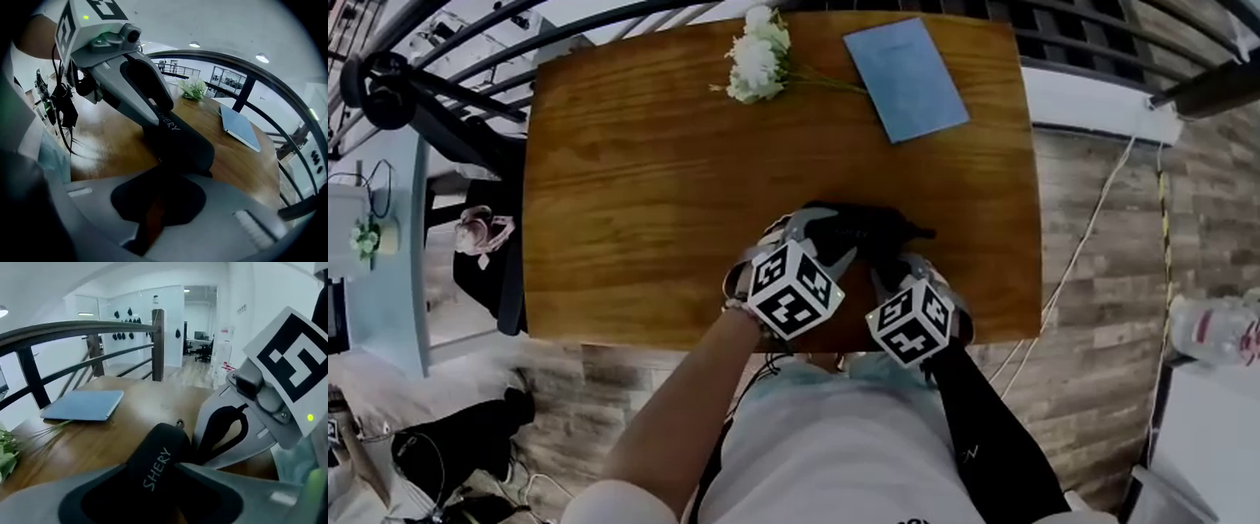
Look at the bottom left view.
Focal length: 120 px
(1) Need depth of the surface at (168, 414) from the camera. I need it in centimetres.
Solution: 26.8
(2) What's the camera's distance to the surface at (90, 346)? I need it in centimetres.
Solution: 207.0
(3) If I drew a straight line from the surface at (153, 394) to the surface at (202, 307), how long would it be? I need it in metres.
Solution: 5.378
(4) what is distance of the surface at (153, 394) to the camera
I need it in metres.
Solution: 0.357
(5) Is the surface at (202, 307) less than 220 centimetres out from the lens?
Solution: no
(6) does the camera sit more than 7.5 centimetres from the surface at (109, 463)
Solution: yes
